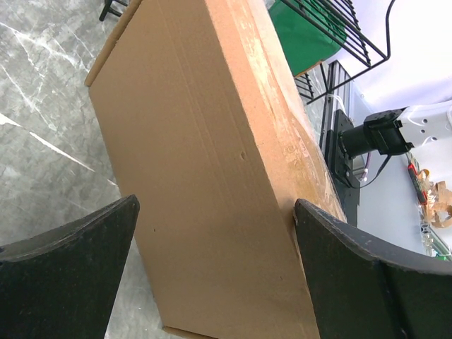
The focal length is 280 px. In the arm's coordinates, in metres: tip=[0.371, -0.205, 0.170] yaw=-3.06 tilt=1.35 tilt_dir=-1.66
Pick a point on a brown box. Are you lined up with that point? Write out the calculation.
Brown box: at (206, 128)
Spot straight below the gripper: (118, 239)
Gap right in the picture ≈ -0.004 m
Gap up in the picture ≈ 0.048 m
Picture right, in the arm's axes = (cos(yaw), sin(yaw)) = (cos(-3.06), sin(-3.06)) = (-0.997, -0.082)
Picture up, in the arm's axes = (-sin(yaw), cos(yaw)) = (0.082, -0.997)
Move = gap right * picture right + gap up * picture up = -0.004 * (-0.997, -0.082) + 0.048 * (0.082, -0.997) = (0.008, -0.048) m
Goal = tip + move = (0.371, -0.205) + (0.008, -0.048) = (0.379, -0.253) m
Distance to move = sqrt(0.008^2 + (-0.048)^2) = 0.049 m
Lined up (within 0.02 m)? 0.049 >= 0.02, so no
